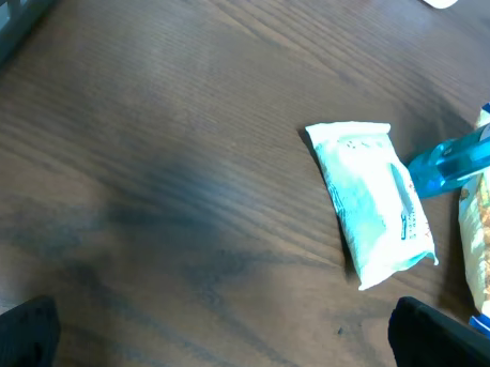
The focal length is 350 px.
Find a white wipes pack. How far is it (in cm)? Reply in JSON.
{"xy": [367, 180], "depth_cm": 24.1}
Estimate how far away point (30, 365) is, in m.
0.086
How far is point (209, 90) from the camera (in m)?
0.255
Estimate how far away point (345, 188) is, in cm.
24.7
